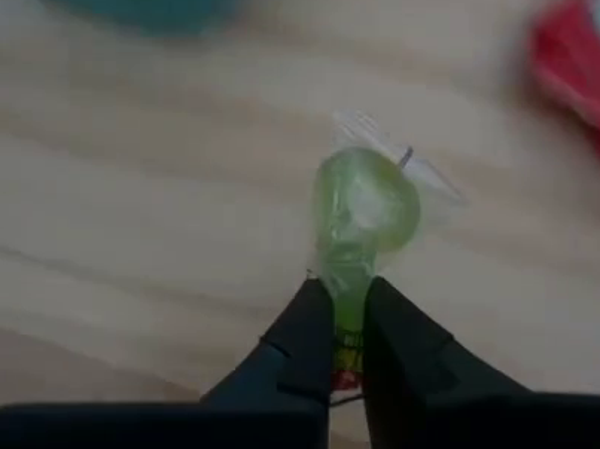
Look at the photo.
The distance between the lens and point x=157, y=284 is 6 in.
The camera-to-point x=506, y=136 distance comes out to 6 in.
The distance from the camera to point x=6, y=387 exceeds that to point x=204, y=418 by 5 in.
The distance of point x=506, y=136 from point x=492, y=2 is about 2 in.
